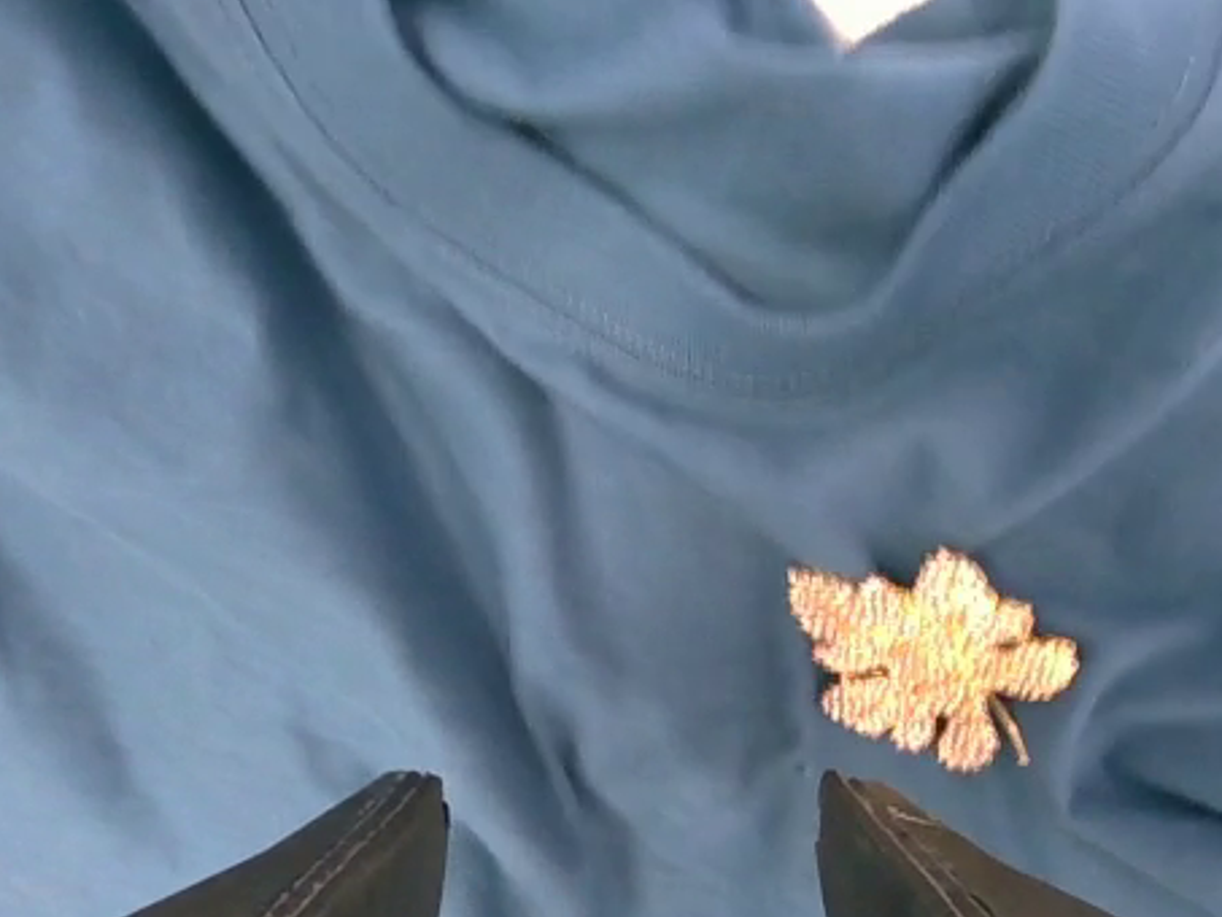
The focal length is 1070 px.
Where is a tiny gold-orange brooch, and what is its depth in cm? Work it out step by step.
Position in the image: (929, 656)
Opposite edges: (841, 675), (1073, 645)
Apparent size = √((1073 - 841)² + (675 - 645)²) = 234 px
Real size ≈ 3.5 cm
Depth = focal length · real size / apparent size = 1070 · 3.5 / 234 = 16.0 cm
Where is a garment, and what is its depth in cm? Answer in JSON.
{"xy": [330, 378], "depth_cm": 16.0}
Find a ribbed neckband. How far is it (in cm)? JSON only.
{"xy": [1134, 47], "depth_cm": 11.7}
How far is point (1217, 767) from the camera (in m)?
0.161
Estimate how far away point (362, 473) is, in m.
0.166
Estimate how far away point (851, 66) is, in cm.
11.9
